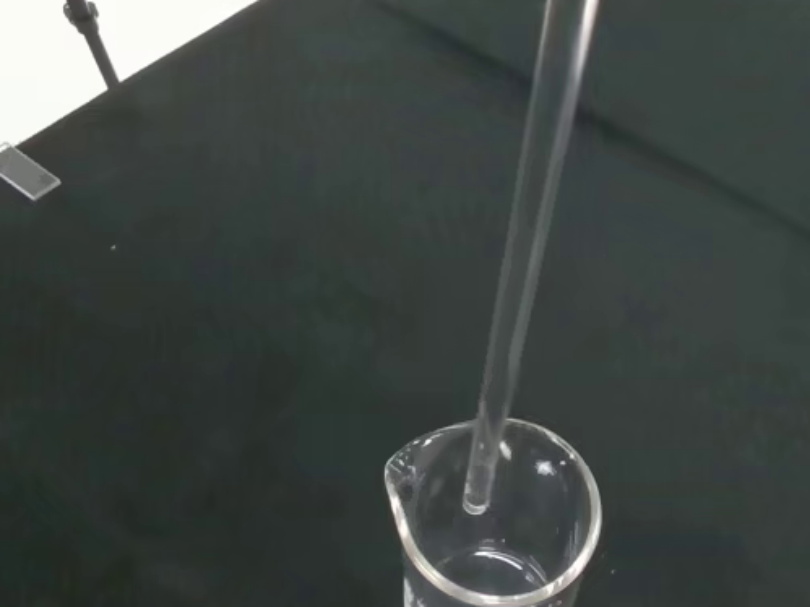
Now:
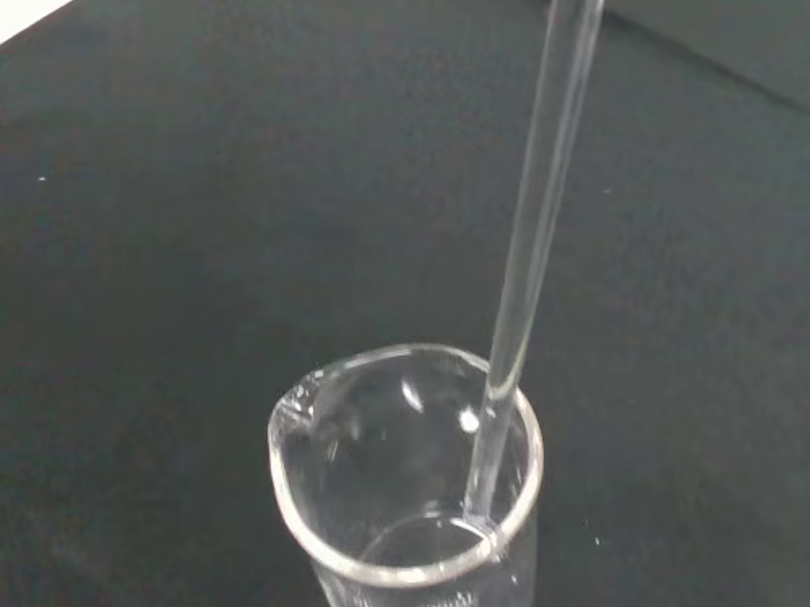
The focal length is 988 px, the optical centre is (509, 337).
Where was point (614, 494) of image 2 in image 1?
[623, 532]
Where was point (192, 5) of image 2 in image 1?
[235, 91]
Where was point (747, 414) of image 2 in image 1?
[727, 467]
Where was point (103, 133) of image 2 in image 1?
[166, 208]
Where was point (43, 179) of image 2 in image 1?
[116, 248]
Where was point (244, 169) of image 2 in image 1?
[295, 245]
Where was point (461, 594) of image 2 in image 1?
out of view
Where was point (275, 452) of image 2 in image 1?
[394, 497]
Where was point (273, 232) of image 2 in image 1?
[325, 302]
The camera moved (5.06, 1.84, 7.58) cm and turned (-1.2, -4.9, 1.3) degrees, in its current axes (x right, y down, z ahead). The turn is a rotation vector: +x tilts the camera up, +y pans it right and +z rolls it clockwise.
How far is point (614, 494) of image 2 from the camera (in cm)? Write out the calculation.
Match in image 1: (623, 532)
Lens distortion: small
With the camera's turn undone = (623, 532) rotated by (1.2, 4.9, -1.3) degrees = (713, 509)
Disparity in x = 713 - 614 = 99 px
Pixels from centre = 713 - 509 = 204 px
Depth = (focal length · move right - pixels from centre · move ahead) / disparity = (988 · 5.06 - 204 · 7.58) / 99 = (4999.28 - 1546.32) / 99 = 3452.96 / 99 = 34.9 cm
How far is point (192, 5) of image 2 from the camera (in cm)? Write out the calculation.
Match in image 1: (235, 91)
Lens distortion: small
With the camera's turn undone = (235, 91) rotated by (1.2, 4.9, -1.3) degrees = (317, 79)
Disparity in x = 317 - 192 = 125 px
Pixels from centre = 317 - 509 = -192 px
Depth = (focal length · move right - pixels from centre · move ahead) / disparity = (988 · 5.06 - (-192) · 7.58) / 125 = (4999.28 - (-1455.36)) / 125 = 6454.64 / 125 = 51.6 cm
